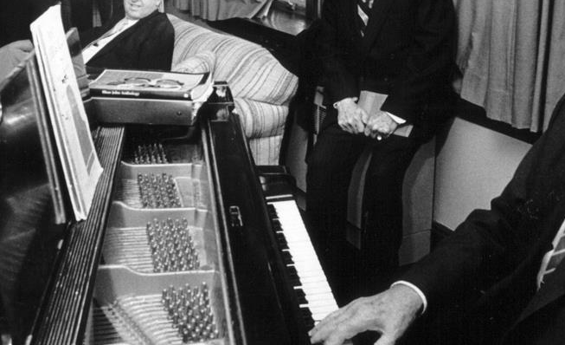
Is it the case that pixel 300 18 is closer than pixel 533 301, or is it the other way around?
pixel 533 301

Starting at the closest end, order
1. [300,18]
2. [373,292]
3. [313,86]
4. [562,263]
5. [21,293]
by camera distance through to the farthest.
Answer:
1. [21,293]
2. [562,263]
3. [373,292]
4. [313,86]
5. [300,18]

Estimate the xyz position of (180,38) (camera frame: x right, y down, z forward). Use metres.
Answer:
(-0.73, -0.96, 5.50)

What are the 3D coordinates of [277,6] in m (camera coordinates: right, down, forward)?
(-0.04, -1.25, 5.78)

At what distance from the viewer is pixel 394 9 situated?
11.9 ft

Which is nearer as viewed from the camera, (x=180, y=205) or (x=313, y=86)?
(x=180, y=205)

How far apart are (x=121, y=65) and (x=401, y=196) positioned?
1789 mm

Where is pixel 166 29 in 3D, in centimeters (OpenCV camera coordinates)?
(-66, -81, 436)

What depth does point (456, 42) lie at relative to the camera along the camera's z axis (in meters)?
3.60

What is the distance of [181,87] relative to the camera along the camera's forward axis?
2.29m

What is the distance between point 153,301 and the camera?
4.91ft

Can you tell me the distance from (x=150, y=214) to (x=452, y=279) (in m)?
0.71

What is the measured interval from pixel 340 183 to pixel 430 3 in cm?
98

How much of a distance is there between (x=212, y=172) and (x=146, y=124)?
46 centimetres

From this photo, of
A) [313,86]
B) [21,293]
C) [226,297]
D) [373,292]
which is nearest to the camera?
[21,293]

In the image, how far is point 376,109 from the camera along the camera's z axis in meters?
3.71

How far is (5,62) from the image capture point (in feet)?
19.1

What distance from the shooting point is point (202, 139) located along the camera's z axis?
7.36 feet

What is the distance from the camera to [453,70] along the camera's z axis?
3.67 meters

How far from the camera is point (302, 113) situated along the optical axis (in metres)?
4.70

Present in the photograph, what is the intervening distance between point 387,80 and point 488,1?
632mm

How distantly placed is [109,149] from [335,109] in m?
2.07

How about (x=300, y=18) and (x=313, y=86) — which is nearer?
(x=313, y=86)
